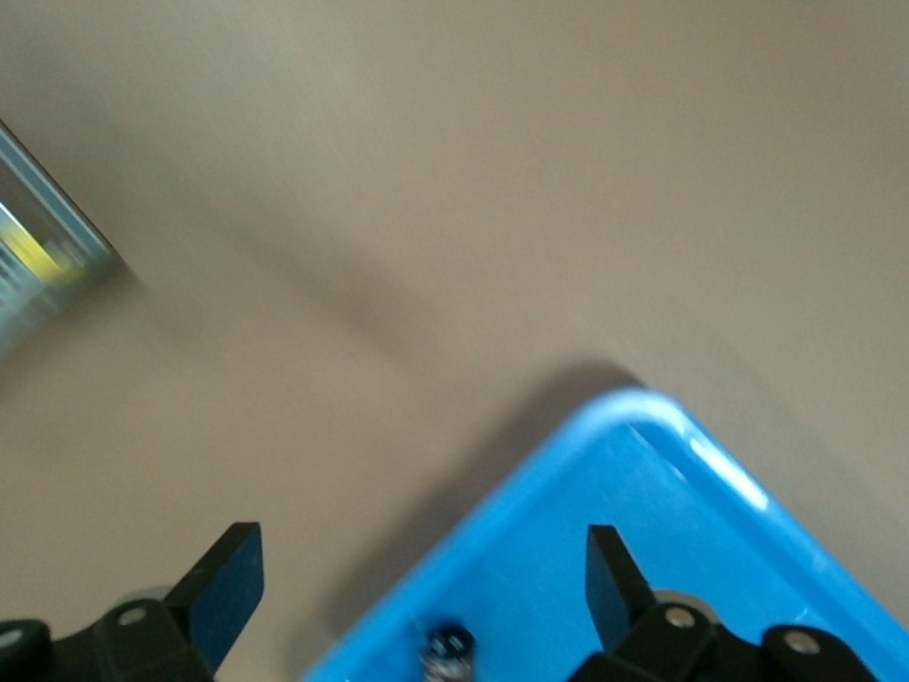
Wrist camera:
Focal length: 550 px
<question>distance camera the electrolytic capacitor at pixel (446, 654)
Reply in plain English.</question>
<answer>The depth is 0.284 metres.</answer>
<question>Does the robot need to move its hand up or down, as its camera sees things, to point at the electrolytic capacitor at pixel (446, 654)? Reply in plain English.</question>
<answer>Down from the camera's view.</answer>
<question>Find the left/right offset of the electrolytic capacitor at pixel (446, 654) relative to the tips of the gripper. Reply in plain English.</question>
<answer>Close to 0.004 metres right.</answer>
